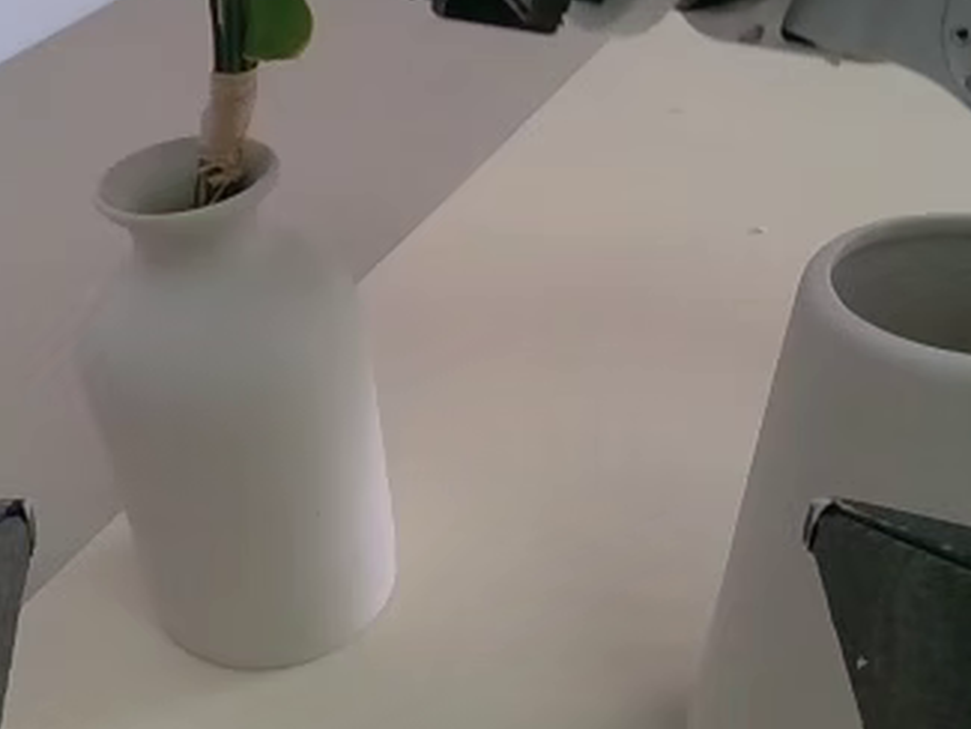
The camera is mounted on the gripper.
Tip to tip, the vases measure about one hundred fifty-four millimetres.
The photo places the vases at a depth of three hundred seven millimetres.
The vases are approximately seventy-six millimetres in width.
